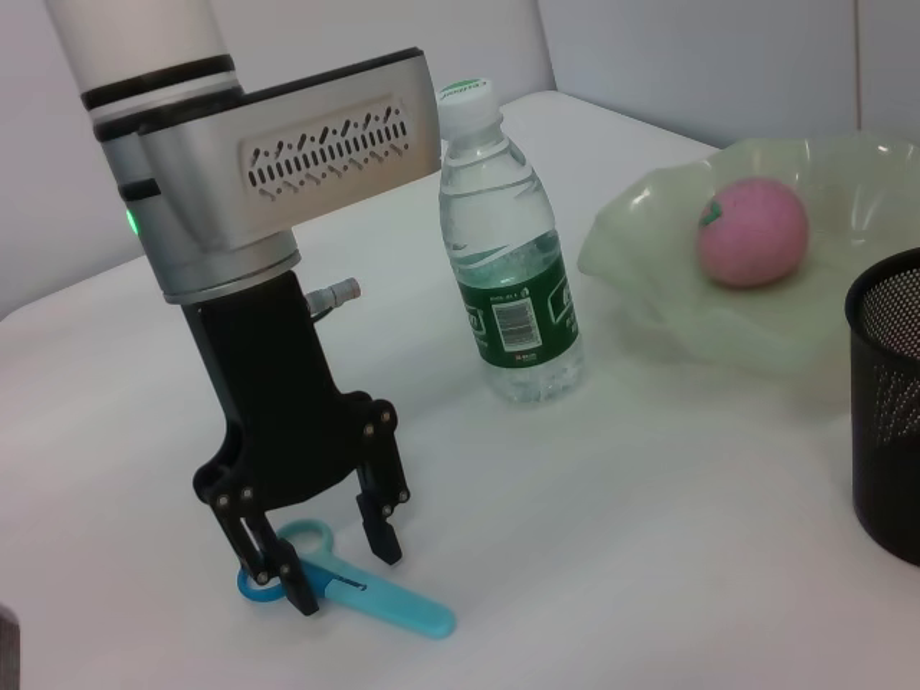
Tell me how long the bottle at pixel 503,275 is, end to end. Around 17.9 cm
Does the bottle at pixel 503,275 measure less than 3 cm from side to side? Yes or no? No
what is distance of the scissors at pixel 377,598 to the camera Around 40.2 cm
